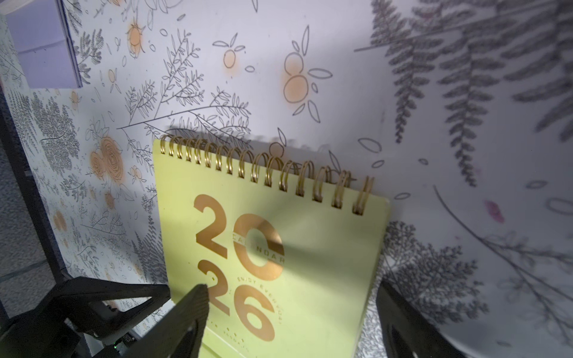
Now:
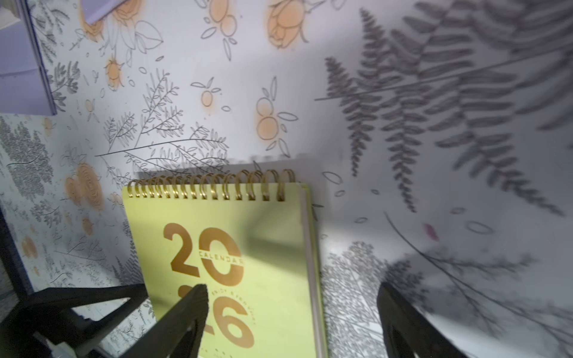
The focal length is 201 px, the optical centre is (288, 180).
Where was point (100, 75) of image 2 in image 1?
[122, 42]
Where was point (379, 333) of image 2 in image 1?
hidden
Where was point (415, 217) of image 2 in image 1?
[475, 192]
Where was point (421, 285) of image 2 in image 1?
[474, 276]
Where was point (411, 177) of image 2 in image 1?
[474, 143]
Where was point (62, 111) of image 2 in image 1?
[87, 83]
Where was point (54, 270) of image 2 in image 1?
[80, 243]
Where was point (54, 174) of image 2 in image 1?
[80, 148]
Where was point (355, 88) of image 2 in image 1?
[408, 31]
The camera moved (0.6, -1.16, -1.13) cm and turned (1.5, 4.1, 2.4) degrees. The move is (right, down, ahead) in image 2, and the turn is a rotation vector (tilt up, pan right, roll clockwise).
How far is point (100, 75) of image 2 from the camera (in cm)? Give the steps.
In image 1: (122, 42)
Lens distortion: small, but non-square pixels can throw off triangulation
Depth ≈ 15.2 cm
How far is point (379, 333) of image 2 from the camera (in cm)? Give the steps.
In image 1: hidden, so can't triangulate
Depth ≈ 10.6 cm
